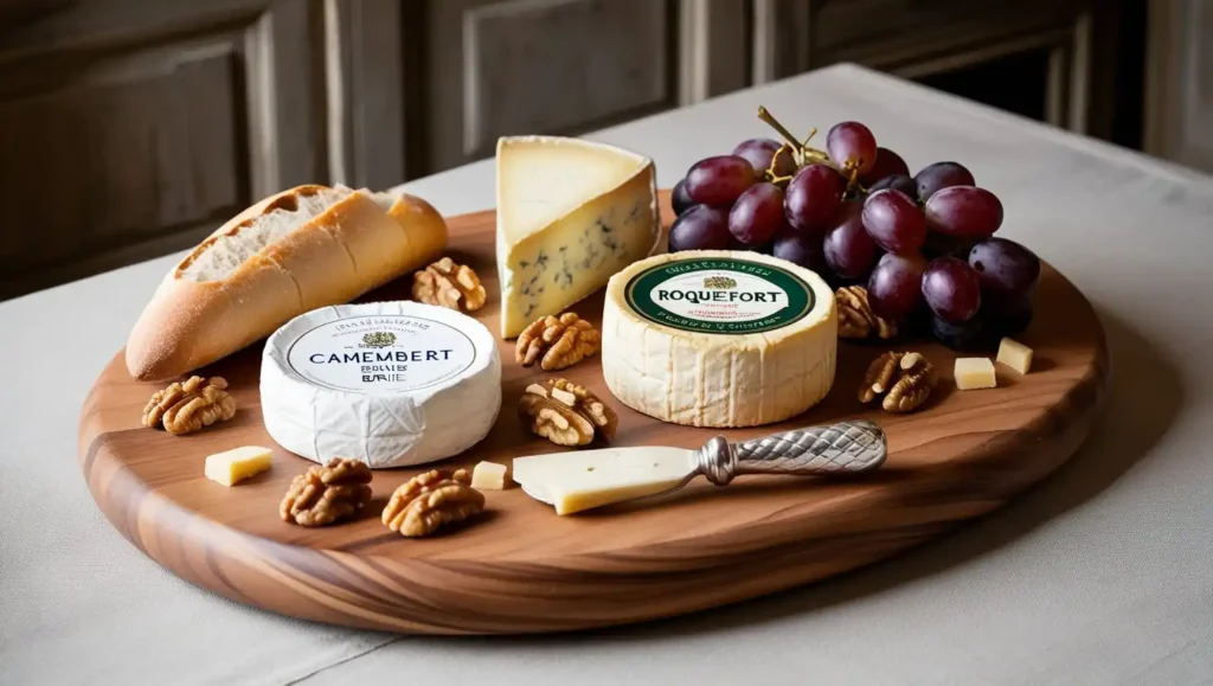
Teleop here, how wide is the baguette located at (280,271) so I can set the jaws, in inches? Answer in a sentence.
The baguette located at (280,271) is roughly 2.3 inches across.
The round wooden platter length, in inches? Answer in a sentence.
Based on the photo, the length of the round wooden platter is estimated at 16.1 inches.
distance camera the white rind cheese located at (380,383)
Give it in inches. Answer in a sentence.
In this image, the depth of the white rind cheese located at (380,383) is roughly 40.0 inches.
